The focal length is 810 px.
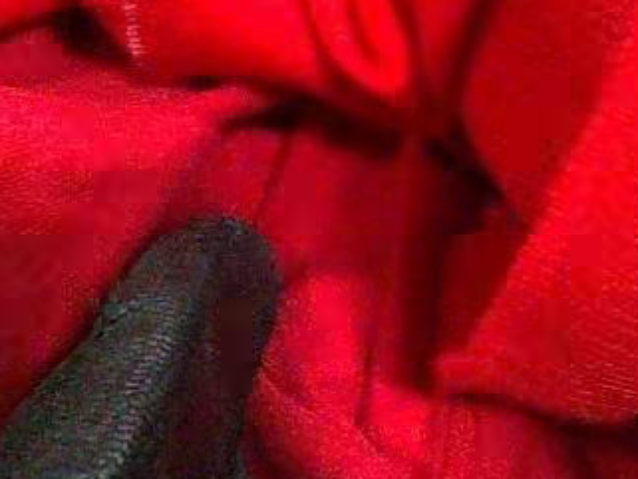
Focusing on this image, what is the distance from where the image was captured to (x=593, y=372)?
0.07 metres

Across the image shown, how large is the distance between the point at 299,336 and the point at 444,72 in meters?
0.04

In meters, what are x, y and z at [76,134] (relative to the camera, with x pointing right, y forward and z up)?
(-0.023, 0.079, 0.010)

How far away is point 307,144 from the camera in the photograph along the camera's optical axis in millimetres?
109

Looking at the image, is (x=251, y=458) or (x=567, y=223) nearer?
(x=567, y=223)

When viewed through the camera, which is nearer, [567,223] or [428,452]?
[567,223]

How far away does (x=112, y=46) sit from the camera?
0.10 metres

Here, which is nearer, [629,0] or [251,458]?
[629,0]

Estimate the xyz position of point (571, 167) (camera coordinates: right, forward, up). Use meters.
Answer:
(0.022, 0.067, 0.006)

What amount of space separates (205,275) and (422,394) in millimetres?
33

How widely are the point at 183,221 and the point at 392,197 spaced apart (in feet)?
0.10

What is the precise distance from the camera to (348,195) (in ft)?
0.36

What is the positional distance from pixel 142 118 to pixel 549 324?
0.05 meters

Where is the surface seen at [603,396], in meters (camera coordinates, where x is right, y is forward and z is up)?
(0.027, 0.075, -0.015)

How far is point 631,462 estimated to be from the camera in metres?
0.09

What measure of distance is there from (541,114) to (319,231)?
4.1cm

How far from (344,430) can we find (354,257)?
2.4cm

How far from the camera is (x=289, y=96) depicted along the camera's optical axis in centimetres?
10.1

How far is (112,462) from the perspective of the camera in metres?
0.06

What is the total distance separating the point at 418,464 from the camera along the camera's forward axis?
0.307ft

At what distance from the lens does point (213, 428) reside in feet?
0.26
